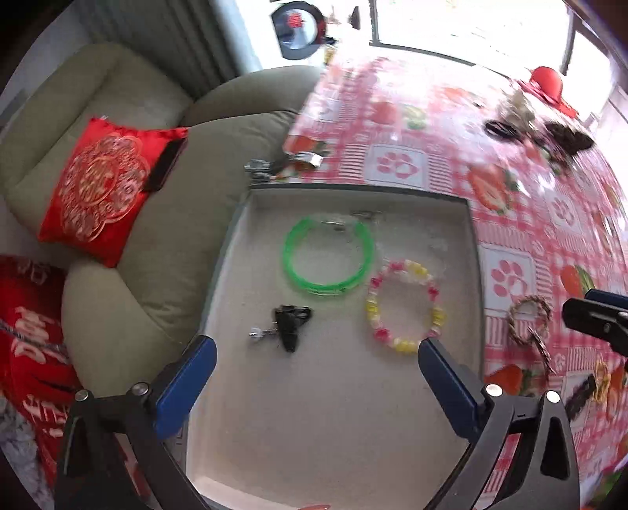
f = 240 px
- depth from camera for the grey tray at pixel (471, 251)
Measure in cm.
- around 17.3 cm
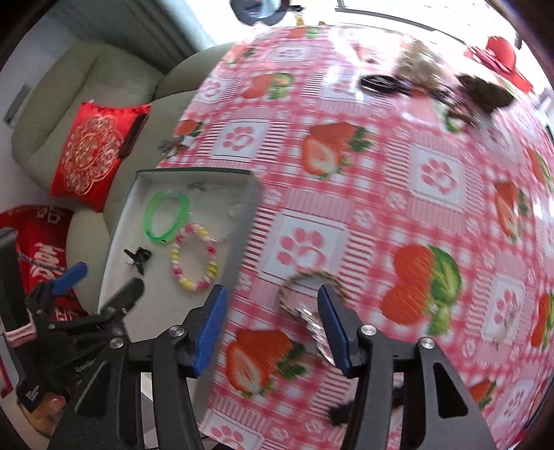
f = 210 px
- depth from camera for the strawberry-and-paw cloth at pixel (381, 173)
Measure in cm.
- around 19.6 cm
